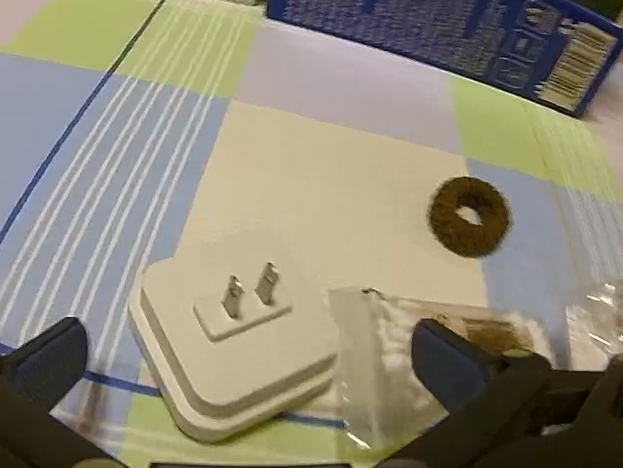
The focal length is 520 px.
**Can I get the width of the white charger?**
64 mm

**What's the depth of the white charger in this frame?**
160 mm

